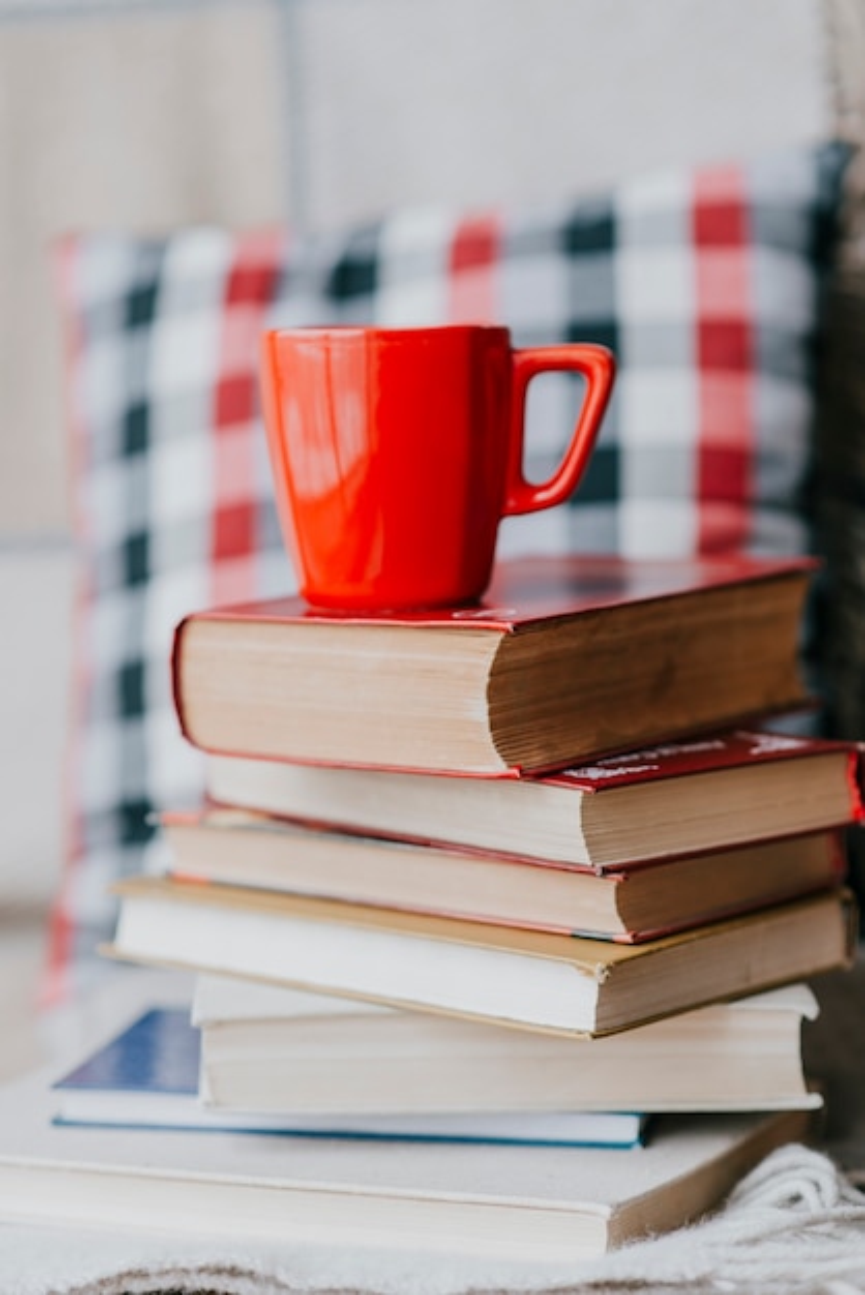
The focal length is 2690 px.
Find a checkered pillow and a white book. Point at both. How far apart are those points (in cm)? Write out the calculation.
Checkered pillow: at (518, 269), depth ≈ 118.4 cm
White book: at (491, 1056), depth ≈ 87.7 cm
Gap in the image plane ≈ 30.0 cm
Depth gap = 118.4 - 87.7 = 30.7 cm
Total distance = √(gap in the image plane² + depth gap²) = √(30.0² + 30.7²) = 42.9 cm
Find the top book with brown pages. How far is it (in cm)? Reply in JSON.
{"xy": [503, 669], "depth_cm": 84.6}
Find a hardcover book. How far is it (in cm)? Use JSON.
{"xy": [474, 952], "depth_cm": 86.2}
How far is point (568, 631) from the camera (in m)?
0.87
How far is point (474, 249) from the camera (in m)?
1.20
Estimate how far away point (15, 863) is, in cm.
131.0
